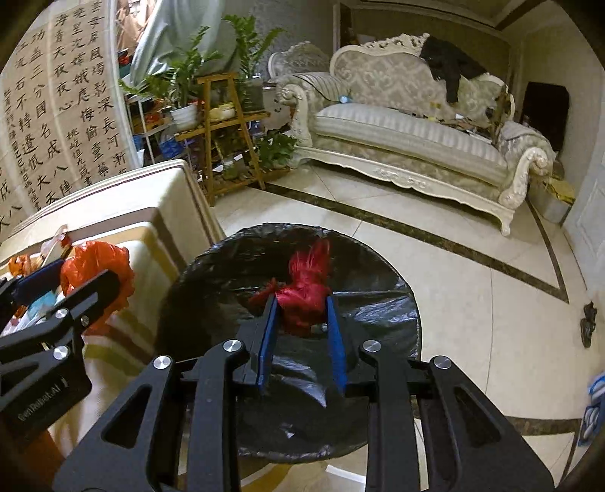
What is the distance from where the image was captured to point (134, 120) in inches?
37.35

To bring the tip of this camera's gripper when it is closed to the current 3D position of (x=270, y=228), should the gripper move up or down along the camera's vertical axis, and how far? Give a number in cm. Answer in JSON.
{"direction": "up", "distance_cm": 5.9}

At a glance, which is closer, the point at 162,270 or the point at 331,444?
the point at 331,444

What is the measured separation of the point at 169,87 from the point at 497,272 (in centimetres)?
203.2

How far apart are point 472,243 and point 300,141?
127.7 cm

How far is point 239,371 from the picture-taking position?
6.6 cm

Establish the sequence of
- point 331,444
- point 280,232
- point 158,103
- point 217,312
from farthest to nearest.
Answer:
point 158,103
point 280,232
point 217,312
point 331,444

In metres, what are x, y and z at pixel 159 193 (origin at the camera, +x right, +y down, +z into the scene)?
(-0.193, -0.069, 0.264)

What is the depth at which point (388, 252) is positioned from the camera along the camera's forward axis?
1.05m

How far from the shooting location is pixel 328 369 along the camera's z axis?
0.23m

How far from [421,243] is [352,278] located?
940mm

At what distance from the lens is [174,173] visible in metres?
0.31

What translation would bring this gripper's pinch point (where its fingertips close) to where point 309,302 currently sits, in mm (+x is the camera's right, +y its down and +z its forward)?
(2, -8, -14)

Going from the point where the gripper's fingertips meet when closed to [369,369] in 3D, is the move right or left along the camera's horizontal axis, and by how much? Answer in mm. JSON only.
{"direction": "right", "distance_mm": 21}

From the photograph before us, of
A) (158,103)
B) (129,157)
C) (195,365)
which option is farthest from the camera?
(158,103)

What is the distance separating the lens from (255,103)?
1136mm

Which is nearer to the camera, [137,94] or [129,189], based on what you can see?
[129,189]

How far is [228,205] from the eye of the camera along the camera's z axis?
1.35m

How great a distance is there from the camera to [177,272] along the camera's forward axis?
0.891ft

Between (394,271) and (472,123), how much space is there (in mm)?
1460

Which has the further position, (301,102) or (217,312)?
(301,102)

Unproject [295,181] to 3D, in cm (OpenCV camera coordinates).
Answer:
(-5.4, -41.9, 152.0)

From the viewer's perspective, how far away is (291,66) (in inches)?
93.62

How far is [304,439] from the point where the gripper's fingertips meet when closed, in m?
0.12

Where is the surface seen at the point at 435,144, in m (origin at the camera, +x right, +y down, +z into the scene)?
(0.722, -0.551, 1.050)

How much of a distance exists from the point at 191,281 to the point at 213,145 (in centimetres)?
120.5

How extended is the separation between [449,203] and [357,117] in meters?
0.82
